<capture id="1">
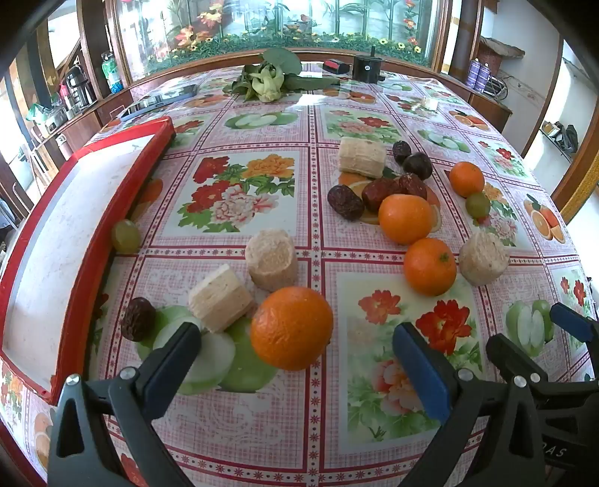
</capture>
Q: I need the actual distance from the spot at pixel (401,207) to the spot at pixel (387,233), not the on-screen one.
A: 1.8 cm
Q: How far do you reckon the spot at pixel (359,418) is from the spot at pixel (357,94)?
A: 41.5 cm
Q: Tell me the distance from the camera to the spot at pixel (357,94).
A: 30.2 cm
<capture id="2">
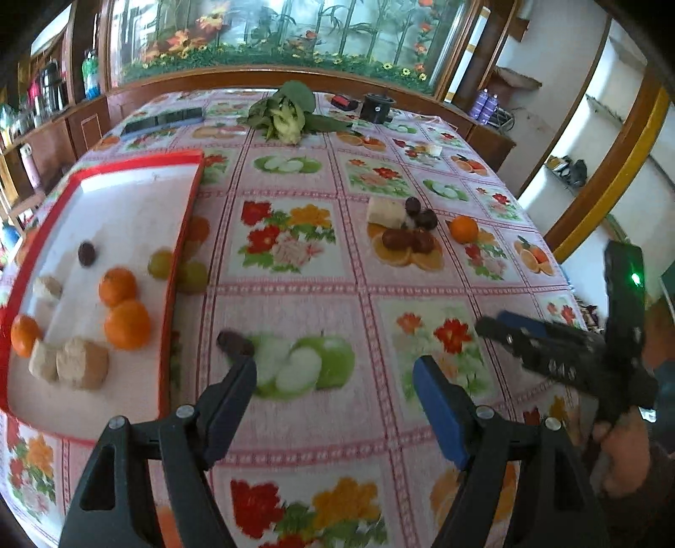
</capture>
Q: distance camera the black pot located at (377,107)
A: 43.9 cm
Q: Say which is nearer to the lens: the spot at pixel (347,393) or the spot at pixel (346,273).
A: The spot at pixel (347,393)
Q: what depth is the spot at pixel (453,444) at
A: 6.5 cm
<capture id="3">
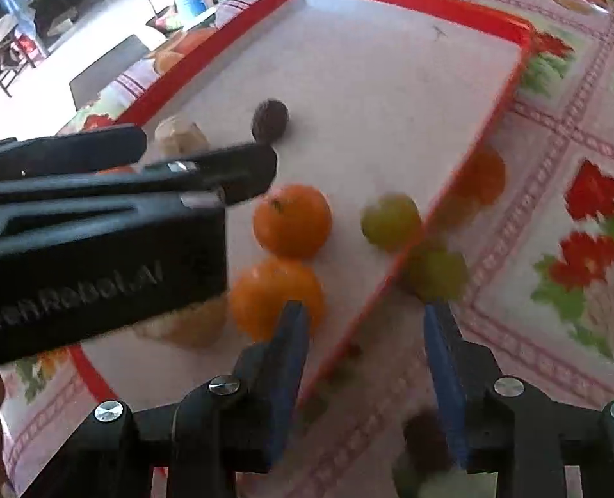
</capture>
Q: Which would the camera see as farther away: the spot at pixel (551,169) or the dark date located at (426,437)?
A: The spot at pixel (551,169)
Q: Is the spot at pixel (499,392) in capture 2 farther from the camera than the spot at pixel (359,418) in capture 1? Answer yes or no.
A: Yes
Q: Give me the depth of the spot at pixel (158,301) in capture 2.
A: 16.3 cm
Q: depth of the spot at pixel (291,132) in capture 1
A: 21.6 cm
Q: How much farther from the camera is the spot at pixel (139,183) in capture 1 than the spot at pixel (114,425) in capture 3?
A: 8.9 cm
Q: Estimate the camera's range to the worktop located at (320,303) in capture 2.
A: 19.8 cm
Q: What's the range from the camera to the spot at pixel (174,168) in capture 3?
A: 9.3 cm
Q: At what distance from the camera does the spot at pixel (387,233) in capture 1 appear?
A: 13.1 cm
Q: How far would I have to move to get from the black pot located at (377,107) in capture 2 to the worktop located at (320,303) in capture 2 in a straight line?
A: 47.1 cm
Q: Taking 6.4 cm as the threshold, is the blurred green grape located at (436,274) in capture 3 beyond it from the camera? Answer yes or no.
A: Yes
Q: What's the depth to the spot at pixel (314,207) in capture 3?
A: 16.6 cm
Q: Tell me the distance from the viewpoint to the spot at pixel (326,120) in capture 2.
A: 38.7 cm
